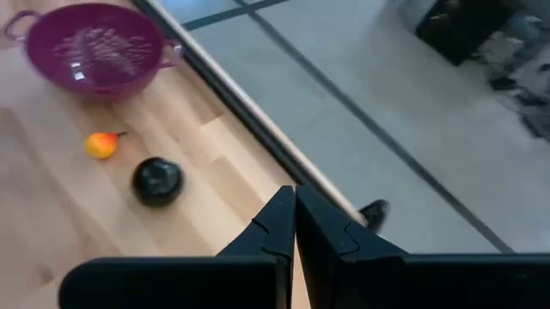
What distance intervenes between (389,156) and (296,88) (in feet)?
2.218

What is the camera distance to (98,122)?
14.30 inches

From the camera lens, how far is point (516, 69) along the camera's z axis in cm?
213.8

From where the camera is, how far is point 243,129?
412mm

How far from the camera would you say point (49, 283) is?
26.8cm

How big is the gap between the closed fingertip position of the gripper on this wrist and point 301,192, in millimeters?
13

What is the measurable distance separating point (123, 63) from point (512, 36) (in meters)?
2.725

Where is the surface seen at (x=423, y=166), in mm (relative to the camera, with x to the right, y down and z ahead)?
(883, 80, 1646)

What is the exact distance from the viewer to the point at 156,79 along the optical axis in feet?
1.373

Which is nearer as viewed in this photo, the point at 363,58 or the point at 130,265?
the point at 130,265

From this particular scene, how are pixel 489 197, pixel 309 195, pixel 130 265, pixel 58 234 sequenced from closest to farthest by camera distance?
pixel 130 265
pixel 309 195
pixel 58 234
pixel 489 197

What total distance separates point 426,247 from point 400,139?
0.645 m

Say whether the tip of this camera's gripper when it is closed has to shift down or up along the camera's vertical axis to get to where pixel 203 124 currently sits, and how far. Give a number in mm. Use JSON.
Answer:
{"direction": "up", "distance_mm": 58}

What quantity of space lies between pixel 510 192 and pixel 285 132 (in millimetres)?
1456

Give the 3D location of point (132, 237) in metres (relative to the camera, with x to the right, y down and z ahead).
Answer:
(-0.155, 0.093, 0.306)

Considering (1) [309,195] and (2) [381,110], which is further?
(2) [381,110]

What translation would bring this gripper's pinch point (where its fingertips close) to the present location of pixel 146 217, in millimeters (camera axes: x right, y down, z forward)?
(-156, 56, 211)

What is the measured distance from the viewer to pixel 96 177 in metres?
0.329

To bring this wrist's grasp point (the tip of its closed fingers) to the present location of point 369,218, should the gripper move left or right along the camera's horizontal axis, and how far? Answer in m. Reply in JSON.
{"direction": "right", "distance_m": 0.114}

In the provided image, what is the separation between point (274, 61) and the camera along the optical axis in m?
1.778

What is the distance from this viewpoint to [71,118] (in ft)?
1.170

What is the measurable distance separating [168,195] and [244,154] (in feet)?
0.404

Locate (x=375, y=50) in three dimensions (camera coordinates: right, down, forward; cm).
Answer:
(77.2, -77.3, 210.6)

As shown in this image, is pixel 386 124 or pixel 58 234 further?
pixel 386 124

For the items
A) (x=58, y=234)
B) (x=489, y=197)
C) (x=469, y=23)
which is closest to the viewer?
(x=58, y=234)

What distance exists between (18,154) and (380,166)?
153.2 cm

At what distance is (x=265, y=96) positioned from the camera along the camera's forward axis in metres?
1.615
